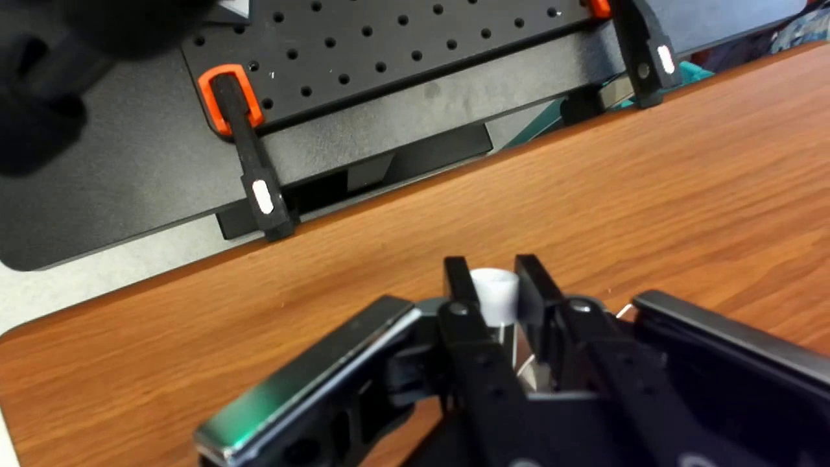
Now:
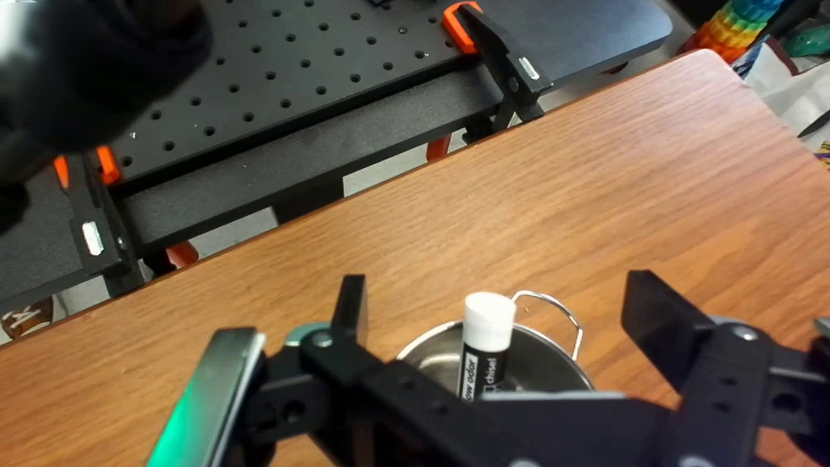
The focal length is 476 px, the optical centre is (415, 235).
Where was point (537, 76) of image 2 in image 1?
[671, 70]
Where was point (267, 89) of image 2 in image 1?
[399, 36]
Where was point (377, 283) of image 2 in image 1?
[491, 254]
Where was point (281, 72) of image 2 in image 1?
[414, 17]
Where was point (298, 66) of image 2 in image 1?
[431, 11]
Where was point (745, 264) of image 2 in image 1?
[798, 272]
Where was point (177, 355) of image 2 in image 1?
[327, 297]
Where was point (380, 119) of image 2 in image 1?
[501, 79]
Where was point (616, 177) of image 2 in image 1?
[712, 177]
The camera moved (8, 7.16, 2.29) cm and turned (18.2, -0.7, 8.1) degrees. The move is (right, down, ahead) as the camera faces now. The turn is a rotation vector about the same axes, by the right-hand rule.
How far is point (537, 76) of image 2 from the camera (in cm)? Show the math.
In image 1: (671, 70)
Lens distortion: small
Without the rotation = (671, 70) rotated by (-18.2, 0.7, -8.1) degrees = (647, 194)
Parallax in y = 194 − 76 = 118 px
Pixels from centre = 194 − 235 = -41 px
Depth = (focal length × move down − pixels from centre × move ahead) ÷ parallax = (476 × 7.16 − (-41) × 2.29) ÷ 118 = (3408.16 − (-93.89)) ÷ 118 = 3502.05 ÷ 118 = 29.7 cm
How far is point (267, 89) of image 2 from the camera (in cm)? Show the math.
In image 1: (399, 36)
Lens distortion: small
Without the rotation = (399, 36) rotated by (-18.2, 0.7, -8.1) degrees = (390, 201)
Parallax in x = 390 − 267 = 123 px
Pixels from centre = 390 − 415 = -25 px
Depth = (focal length × move right − pixels from centre × move ahead) ÷ parallax = (476 × 8 − (-25) × 2.29) ÷ 123 = (3808 − (-57.25)) ÷ 123 = 3865.25 ÷ 123 = 31.4 cm
